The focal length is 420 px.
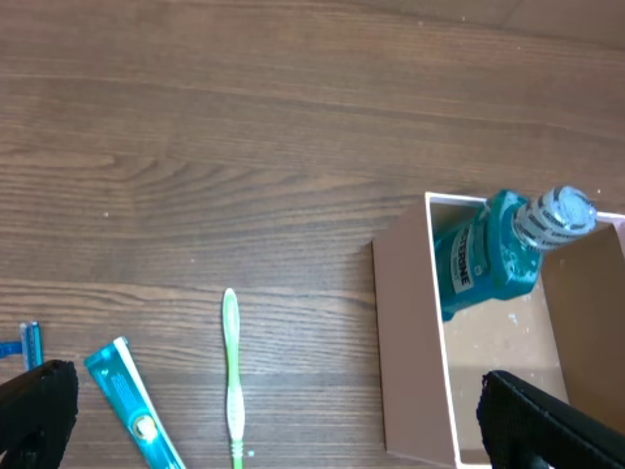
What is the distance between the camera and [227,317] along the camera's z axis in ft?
1.143

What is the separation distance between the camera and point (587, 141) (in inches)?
21.75

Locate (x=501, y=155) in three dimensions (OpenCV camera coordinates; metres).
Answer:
(0.217, -0.091, 0.506)

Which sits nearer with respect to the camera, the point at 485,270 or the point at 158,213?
the point at 485,270

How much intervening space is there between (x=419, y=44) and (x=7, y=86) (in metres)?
0.468

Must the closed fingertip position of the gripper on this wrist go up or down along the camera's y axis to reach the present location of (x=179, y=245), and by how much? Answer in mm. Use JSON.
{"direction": "up", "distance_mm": 24}

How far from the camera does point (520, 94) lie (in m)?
0.555

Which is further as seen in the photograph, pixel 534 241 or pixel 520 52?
pixel 520 52

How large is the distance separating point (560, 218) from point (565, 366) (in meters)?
0.233

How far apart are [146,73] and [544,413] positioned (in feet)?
1.487

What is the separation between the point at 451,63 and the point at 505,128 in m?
0.107

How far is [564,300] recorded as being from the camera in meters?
0.425

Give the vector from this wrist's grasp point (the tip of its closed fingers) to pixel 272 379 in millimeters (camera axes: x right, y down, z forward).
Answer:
(-24, 85, 250)

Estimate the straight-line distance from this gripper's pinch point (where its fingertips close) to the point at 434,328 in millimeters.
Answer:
220

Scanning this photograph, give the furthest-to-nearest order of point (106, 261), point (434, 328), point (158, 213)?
point (158, 213) > point (106, 261) > point (434, 328)

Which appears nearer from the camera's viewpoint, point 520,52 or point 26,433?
point 26,433

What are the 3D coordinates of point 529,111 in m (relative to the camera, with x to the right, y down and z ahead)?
(0.268, -0.153, 0.547)

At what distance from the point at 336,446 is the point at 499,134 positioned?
393mm

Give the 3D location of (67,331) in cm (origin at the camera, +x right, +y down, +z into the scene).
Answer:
(-19.3, 7.6, 31.5)

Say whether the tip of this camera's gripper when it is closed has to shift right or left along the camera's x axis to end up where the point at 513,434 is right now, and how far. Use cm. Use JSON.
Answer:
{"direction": "right", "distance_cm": 4.8}

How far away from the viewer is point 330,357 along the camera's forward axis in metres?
0.364

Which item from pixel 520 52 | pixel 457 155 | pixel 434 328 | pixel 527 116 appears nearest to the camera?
pixel 434 328

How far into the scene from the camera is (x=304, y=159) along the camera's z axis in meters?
0.434

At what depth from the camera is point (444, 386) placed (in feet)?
0.902

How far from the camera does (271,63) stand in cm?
47.2

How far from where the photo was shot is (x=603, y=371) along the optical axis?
38.0 centimetres

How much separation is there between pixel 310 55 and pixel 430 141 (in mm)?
169
